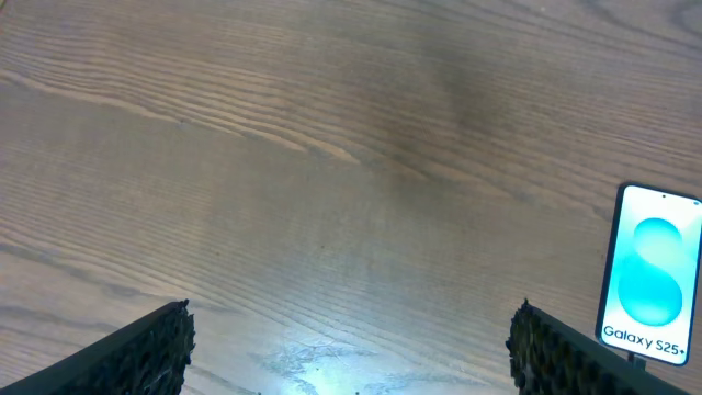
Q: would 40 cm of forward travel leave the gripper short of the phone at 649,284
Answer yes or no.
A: no
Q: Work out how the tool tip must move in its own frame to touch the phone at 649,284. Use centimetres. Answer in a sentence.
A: In the end effector's own frame, reaching the phone at 649,284 takes a move of 27.8 cm to the right, 14.6 cm down and 19.1 cm forward.
